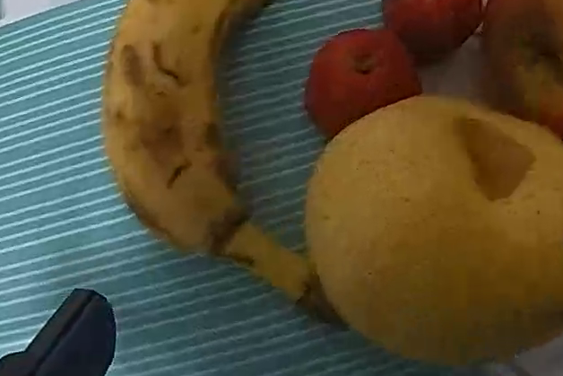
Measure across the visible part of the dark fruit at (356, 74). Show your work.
True size ≈ 3.2 cm
Opposite edges: (304, 101), (406, 49)
Size in the image = sqrt((406 - 304)^2 + (101 - 49)^2) = 114 px
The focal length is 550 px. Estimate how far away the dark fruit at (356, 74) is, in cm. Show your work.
Distance = focal length * true size / size in the image = 550 * 3.2 / 114 = 15.4 cm
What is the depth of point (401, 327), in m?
0.11
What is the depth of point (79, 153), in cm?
16.3
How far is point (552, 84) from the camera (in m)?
0.14
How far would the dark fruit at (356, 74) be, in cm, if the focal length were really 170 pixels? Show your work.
Distance = focal length * true size / size in the image = 170 * 3.2 / 114 = 4.8 cm
